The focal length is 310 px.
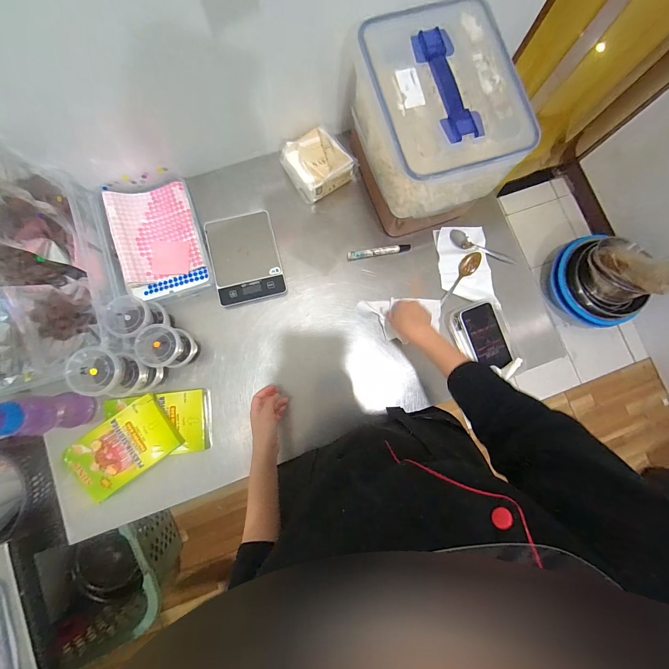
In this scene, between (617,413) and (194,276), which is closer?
(194,276)

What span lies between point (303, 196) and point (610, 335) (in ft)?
5.386

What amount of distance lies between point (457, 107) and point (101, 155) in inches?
27.14

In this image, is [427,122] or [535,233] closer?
[427,122]

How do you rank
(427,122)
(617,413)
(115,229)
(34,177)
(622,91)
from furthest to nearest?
(617,413), (622,91), (115,229), (34,177), (427,122)

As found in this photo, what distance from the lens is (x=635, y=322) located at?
5.277 feet

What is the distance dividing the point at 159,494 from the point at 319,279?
0.548 meters

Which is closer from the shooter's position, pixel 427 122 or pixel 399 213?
pixel 427 122

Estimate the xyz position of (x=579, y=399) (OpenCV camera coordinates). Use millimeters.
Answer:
(1215, 323, 1520)

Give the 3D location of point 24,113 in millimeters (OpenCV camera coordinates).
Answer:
(-546, -389, 539)

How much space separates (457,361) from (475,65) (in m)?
0.453

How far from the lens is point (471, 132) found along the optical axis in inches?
18.05

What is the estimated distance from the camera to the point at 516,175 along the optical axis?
1.386 meters

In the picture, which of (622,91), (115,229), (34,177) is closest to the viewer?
(34,177)

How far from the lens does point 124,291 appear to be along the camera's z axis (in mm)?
637

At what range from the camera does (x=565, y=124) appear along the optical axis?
124.6 cm

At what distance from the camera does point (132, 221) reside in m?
0.670

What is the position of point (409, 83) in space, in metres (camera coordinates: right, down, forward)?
(0.114, -0.380, 0.464)

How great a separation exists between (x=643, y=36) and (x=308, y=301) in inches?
54.45

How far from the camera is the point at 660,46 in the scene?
3.118 feet

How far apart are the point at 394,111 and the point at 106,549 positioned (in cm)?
163.5

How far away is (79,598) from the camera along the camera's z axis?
1073 mm

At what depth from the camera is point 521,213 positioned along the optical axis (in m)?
1.577
